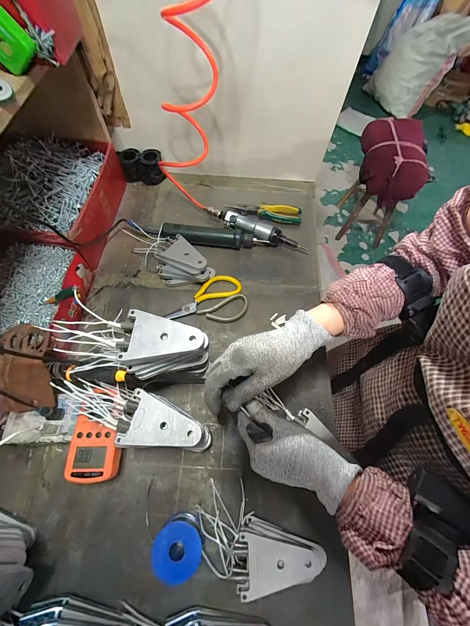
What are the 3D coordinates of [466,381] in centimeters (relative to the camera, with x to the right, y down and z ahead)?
(22.4, 6.6, 26.3)

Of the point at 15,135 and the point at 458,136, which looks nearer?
the point at 15,135

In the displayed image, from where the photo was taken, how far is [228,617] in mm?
352

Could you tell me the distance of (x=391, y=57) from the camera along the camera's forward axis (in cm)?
181.8

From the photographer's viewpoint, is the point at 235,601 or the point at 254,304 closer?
the point at 235,601

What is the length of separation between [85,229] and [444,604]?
717mm

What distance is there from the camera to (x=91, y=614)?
1.126ft

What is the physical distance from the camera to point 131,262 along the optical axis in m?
0.623

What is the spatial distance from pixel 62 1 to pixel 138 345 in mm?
538

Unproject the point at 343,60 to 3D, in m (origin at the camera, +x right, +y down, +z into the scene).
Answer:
(0.221, -0.516, 0.556)

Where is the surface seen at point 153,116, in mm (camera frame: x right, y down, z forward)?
(-191, -459, 635)

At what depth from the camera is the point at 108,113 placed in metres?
0.613

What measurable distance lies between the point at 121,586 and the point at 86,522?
0.097 metres

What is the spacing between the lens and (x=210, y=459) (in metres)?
0.453

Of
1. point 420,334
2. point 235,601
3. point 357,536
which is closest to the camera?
point 357,536

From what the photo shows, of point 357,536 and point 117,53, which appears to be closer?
point 357,536

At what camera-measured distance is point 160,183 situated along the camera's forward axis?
0.729 m

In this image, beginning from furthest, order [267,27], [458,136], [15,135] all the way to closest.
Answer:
[458,136] → [15,135] → [267,27]

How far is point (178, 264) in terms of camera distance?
568 mm

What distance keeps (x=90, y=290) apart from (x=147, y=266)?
128 mm

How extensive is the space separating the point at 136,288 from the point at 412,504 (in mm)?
558

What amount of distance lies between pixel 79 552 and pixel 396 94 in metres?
2.796

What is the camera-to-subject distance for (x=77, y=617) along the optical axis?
33.1cm
